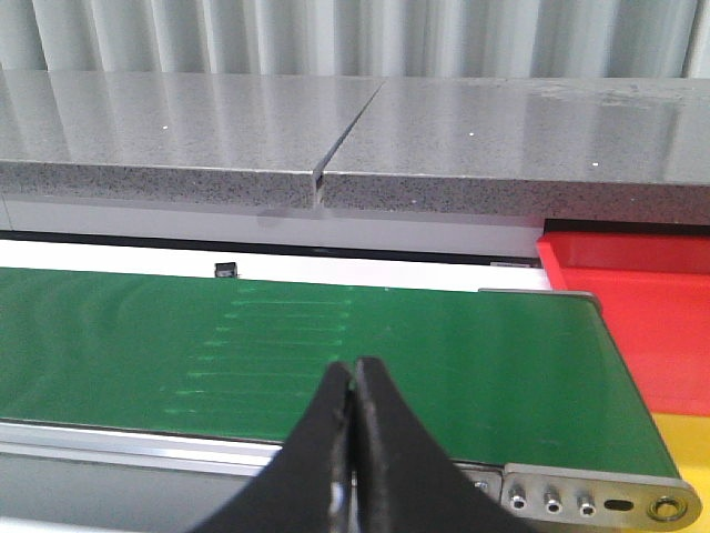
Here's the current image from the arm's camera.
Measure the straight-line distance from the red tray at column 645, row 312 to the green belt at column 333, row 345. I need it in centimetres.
Approximately 30.3 cm.
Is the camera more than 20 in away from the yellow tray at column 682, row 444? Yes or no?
No.
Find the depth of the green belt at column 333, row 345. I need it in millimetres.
Approximately 321 mm.
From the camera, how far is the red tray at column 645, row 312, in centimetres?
Approximately 47.3 cm.
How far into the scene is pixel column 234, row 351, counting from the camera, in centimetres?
Approximately 31.8 cm.
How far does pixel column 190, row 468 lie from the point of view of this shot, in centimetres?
Approximately 26.4 cm.
